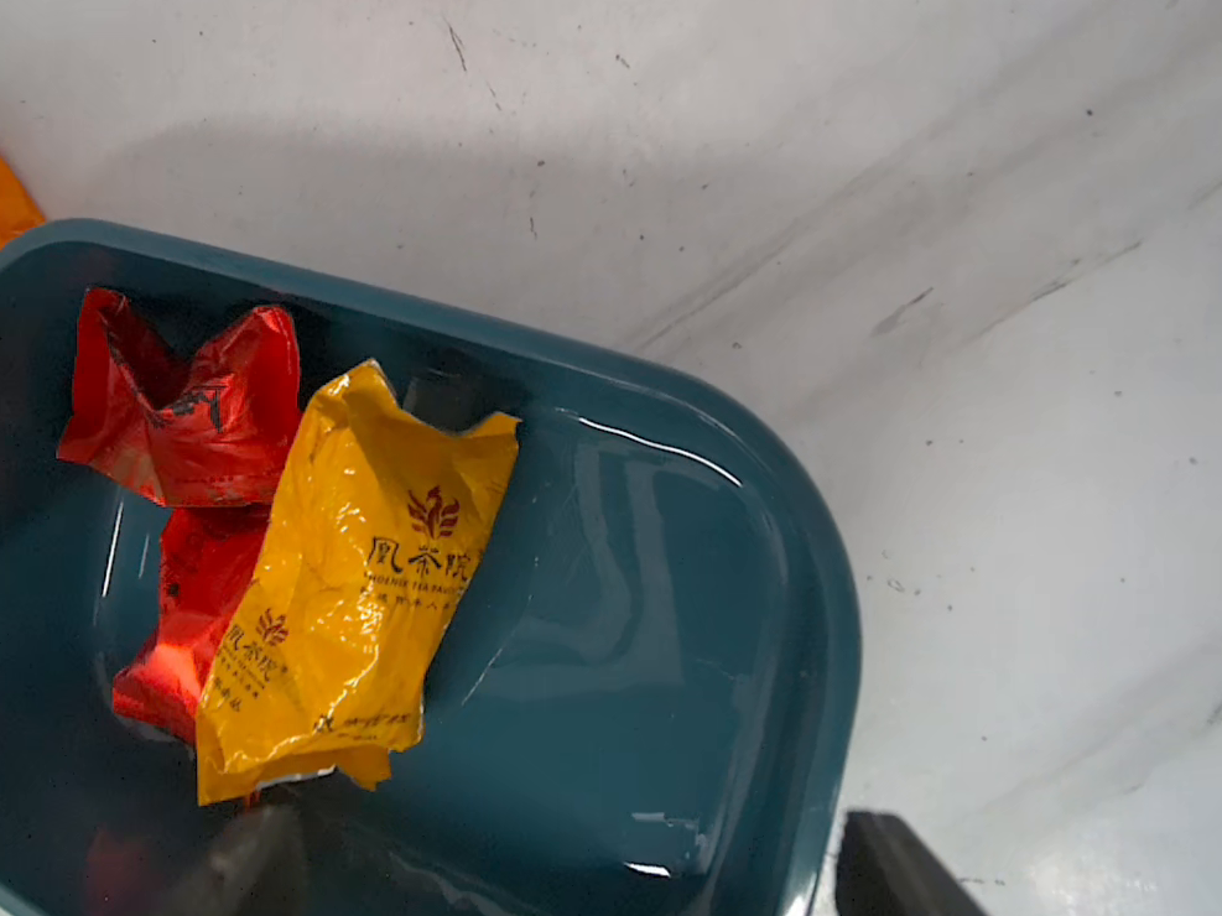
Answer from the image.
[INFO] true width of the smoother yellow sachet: 5.1 cm
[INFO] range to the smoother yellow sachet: 19.3 cm
